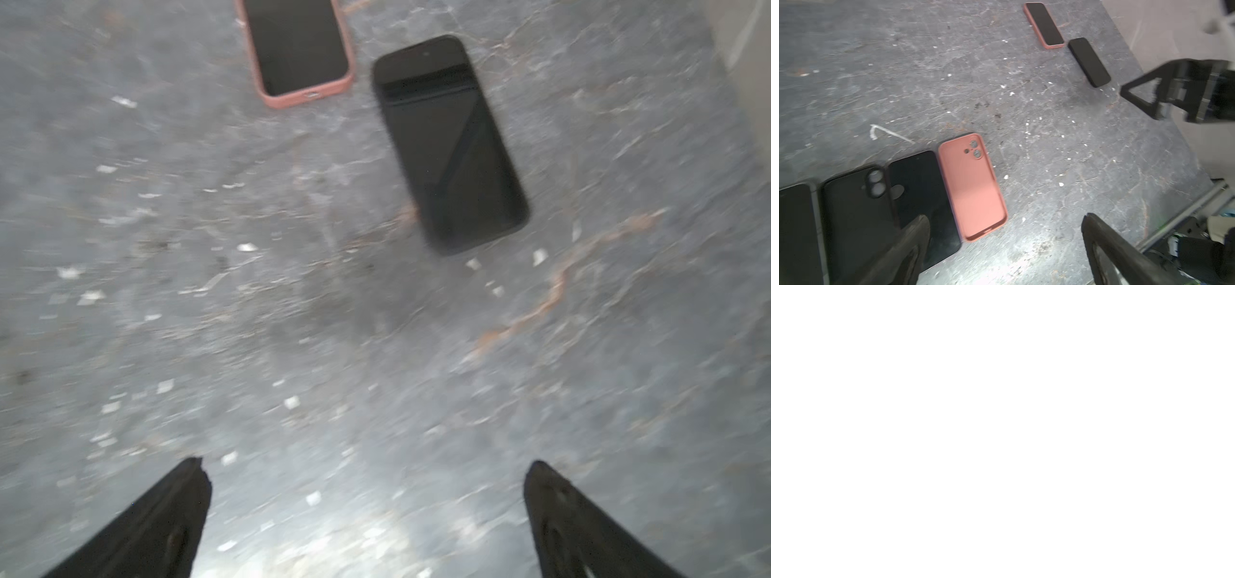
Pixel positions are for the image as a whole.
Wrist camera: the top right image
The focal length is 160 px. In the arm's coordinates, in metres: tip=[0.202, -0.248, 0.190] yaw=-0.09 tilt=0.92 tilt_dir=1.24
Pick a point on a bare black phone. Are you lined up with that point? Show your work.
Bare black phone: at (924, 197)
Going straight down, the gripper lands at: (974, 217)
Error right in the image: about -0.076 m
Error up in the image: about 0.026 m
Image right, in the arm's axes = (cos(yaw), sin(yaw)) = (cos(-0.09), sin(-0.09)) = (0.996, -0.090)
Image up, in the arm's axes = (-sin(yaw), cos(yaw)) = (0.090, 0.996)
Move = error right * image right + error up * image up = -0.076 * (0.996, -0.090) + 0.026 * (0.090, 0.996) = (-0.073, 0.033) m
Target = tip + move = (0.202, -0.248) + (-0.073, 0.033) = (0.129, -0.215) m
Length of the move = sqrt((-0.073)^2 + 0.033^2) = 0.080 m
Lined up (within 0.02 m)? 0.080 >= 0.02, so no
